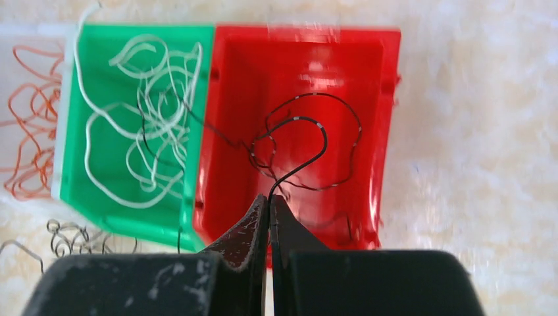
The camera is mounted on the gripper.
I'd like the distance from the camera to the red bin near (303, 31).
7.0 inches
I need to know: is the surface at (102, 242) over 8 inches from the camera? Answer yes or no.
Yes
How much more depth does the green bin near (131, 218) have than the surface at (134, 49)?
1.3 inches
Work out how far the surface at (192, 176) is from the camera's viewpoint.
7.8 inches
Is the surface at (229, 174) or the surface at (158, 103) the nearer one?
The surface at (229, 174)
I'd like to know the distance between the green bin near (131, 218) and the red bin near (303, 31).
8.4 inches
